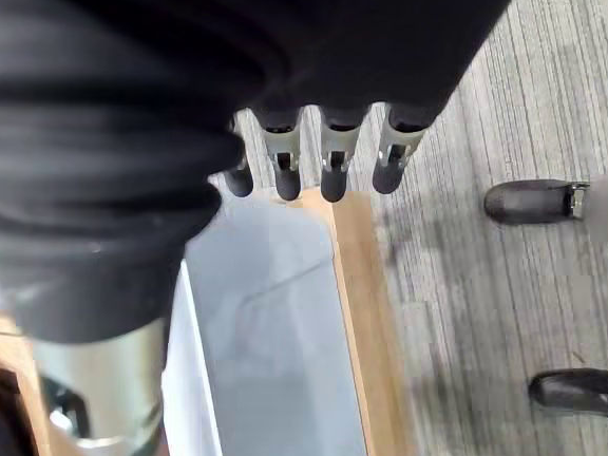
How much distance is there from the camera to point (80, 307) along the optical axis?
53 mm

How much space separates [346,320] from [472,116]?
41.8 centimetres

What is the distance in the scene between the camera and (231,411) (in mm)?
262

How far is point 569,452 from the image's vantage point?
1.931 feet

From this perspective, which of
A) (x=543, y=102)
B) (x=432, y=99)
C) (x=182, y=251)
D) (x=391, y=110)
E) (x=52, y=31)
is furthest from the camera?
(x=543, y=102)

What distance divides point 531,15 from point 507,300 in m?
0.470

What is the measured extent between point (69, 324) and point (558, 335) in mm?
729

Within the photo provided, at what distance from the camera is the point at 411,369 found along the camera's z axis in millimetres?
698

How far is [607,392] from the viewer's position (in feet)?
1.742

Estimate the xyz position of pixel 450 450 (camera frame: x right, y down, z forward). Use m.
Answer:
(0.291, 0.445, 0.674)

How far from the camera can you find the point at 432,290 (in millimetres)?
668

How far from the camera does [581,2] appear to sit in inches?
21.33

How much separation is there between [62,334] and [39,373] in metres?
0.015

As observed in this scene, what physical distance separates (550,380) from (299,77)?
70.6 cm

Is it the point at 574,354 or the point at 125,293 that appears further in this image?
the point at 574,354

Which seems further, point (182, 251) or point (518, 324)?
point (518, 324)

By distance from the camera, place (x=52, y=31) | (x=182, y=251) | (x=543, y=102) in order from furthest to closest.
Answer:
(x=543, y=102)
(x=182, y=251)
(x=52, y=31)

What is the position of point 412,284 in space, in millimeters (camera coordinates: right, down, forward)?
(215, 115, 683)

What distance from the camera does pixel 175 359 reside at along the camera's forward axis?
0.252 metres

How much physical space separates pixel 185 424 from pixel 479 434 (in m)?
0.628

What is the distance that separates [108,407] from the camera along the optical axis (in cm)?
6.2

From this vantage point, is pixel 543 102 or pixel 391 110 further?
pixel 543 102

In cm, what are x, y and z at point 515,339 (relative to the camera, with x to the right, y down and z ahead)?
(37.4, 19.9, 61.4)
